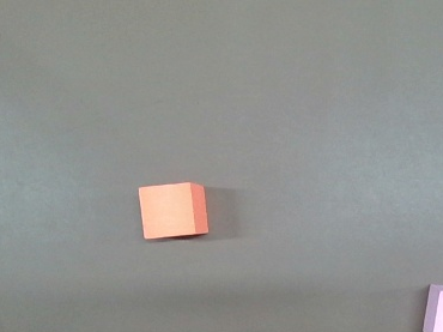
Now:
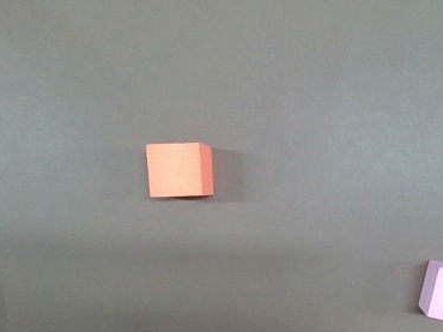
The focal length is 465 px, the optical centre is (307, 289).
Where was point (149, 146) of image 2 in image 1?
[141, 189]
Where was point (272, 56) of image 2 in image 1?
[258, 95]
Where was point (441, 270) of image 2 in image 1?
[442, 293]
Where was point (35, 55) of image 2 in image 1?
[30, 111]
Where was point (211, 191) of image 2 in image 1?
[205, 229]
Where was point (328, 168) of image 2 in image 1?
[321, 199]
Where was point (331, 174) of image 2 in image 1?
[324, 205]
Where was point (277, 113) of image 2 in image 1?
[266, 149]
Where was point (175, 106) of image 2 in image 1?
[166, 149]
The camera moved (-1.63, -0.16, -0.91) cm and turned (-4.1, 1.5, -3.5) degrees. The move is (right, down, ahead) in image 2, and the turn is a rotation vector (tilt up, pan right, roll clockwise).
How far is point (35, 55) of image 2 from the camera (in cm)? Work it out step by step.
Match in image 1: (30, 111)
Lens distortion: small
Without the rotation = (30, 111) rotated by (4.1, -1.5, 3.5) degrees = (17, 50)
Parallax in x = 17 - 35 = -18 px
Pixels from centre = 17 - 307 = -290 px
Depth = (focal length * move right - pixels from centre * move ahead) / parallax = (465 * (-1.63) - (-290) * (-0.91)) / (-18) = (-757.95 - 263.9) / (-18) = -1021.85 / (-18) = 56.8 cm
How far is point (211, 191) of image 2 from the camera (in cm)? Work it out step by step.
Match in image 1: (205, 229)
Lens distortion: small
Without the rotation = (205, 229) rotated by (4.1, -1.5, 3.5) degrees = (196, 188)
Parallax in x = 196 - 211 = -15 px
Pixels from centre = 196 - 307 = -111 px
Depth = (focal length * move right - pixels from centre * move ahead) / parallax = (465 * (-1.63) - (-111) * (-0.91)) / (-15) = (-757.95 - 101.01) / (-15) = -858.96 / (-15) = 57.3 cm
